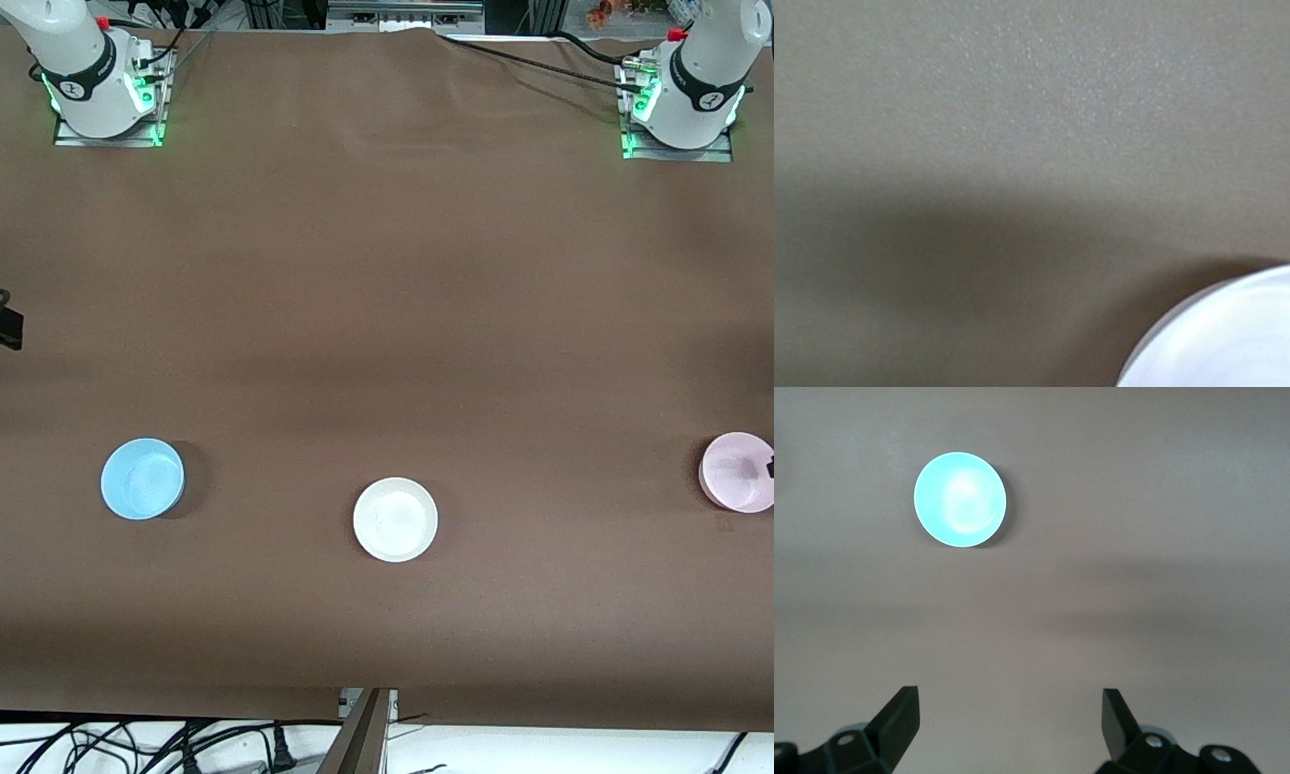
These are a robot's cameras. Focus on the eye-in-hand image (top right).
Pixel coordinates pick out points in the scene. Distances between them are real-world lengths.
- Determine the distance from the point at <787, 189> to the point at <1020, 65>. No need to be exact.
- about 7 cm
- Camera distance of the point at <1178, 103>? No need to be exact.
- about 21 cm
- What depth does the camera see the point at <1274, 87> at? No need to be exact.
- about 20 cm
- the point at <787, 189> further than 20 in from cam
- no
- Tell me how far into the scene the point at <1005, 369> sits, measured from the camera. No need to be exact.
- about 21 cm
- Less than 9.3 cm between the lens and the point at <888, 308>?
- no
